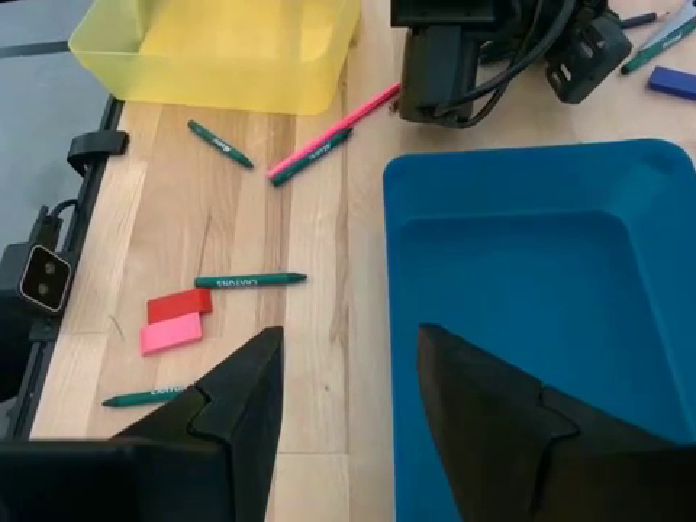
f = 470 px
Query: closer to camera: the spot at [23, 180] or the spot at [39, 21]? Format: JSON
Result: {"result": "spot at [23, 180]"}
Query: Tell me by how much the spot at [86, 96] is farther from the camera than the spot at [48, 328]. Report lengths in mm. Format: JSON
Result: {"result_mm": 1384}
Query: how far away is the spot at [408, 179] from the spot at [406, 205]
Report lengths in mm. Format: JSON
Result: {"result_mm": 30}
Query: How far away from the viewer does the spot at [408, 179] sit (mm)? Format: JSON
Result: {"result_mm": 335}
Query: How far does the spot at [406, 205] lie from the point of view of this shot (mm)? Format: JSON
Result: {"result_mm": 361}
